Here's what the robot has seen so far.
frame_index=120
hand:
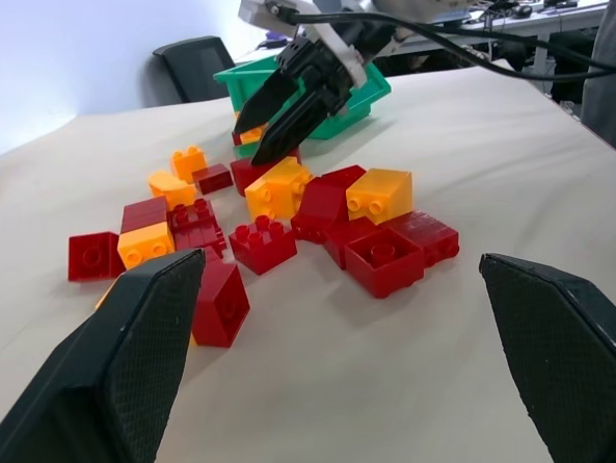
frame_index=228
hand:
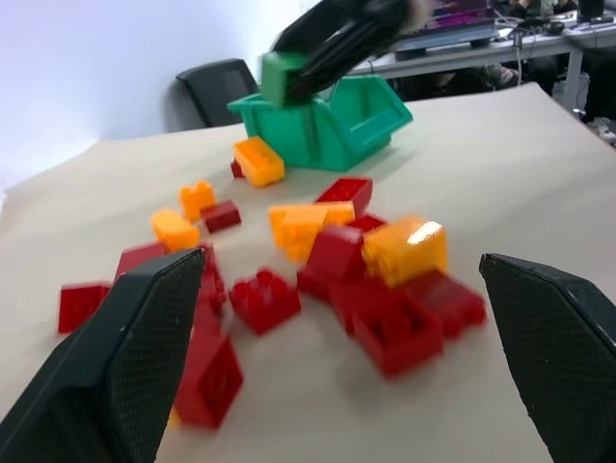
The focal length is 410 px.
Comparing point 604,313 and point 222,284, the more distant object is point 222,284.
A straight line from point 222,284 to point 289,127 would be 25 centimetres long.
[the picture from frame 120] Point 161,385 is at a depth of 7 centimetres.
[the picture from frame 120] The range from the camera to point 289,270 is 27 centimetres.
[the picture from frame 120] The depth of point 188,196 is 33 centimetres.
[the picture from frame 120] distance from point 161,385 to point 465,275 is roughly 20 centimetres
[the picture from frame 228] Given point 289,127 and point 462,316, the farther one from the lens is point 289,127.
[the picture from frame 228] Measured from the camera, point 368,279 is 23 centimetres away.
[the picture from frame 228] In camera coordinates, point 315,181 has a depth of 45 centimetres.
